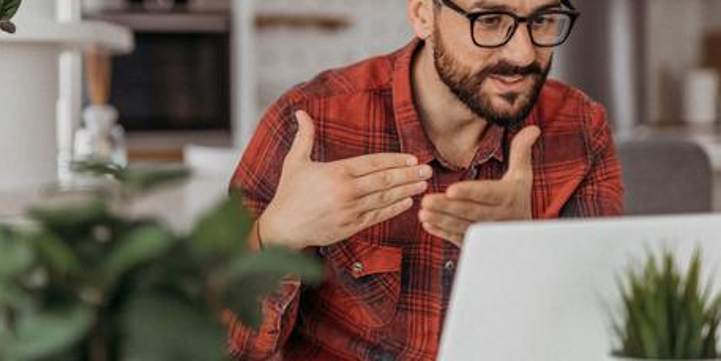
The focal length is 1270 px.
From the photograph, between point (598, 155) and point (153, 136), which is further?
point (153, 136)

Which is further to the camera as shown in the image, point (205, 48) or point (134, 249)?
point (205, 48)

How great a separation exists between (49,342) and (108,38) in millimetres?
1974

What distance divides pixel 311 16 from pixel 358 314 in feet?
14.5

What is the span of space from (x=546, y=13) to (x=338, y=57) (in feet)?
15.1

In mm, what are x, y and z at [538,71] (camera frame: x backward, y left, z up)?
(-1696, -237, 145)

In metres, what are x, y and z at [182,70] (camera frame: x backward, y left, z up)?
(-5.78, 0.82, 0.51)

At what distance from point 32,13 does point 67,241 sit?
1788 millimetres

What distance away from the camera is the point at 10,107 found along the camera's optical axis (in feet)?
7.37

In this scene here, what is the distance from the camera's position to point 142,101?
573cm

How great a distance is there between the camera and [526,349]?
39.8 inches

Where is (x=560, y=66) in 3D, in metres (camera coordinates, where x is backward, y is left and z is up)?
(-6.68, -1.05, 0.59)

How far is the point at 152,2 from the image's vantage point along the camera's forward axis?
5769 mm

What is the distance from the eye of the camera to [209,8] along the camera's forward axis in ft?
19.2

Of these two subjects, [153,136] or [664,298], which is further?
[153,136]

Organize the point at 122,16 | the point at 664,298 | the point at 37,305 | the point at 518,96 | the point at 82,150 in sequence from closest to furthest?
the point at 37,305 → the point at 664,298 → the point at 518,96 → the point at 82,150 → the point at 122,16

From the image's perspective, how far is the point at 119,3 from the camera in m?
5.70

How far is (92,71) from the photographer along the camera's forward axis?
4.30m

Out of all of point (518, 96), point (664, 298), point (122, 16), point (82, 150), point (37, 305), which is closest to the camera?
point (37, 305)

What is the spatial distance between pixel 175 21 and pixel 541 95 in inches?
158

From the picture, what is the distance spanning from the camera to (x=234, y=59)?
5876mm

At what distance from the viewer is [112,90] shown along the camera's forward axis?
568 centimetres

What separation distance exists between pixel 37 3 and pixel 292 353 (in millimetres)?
952
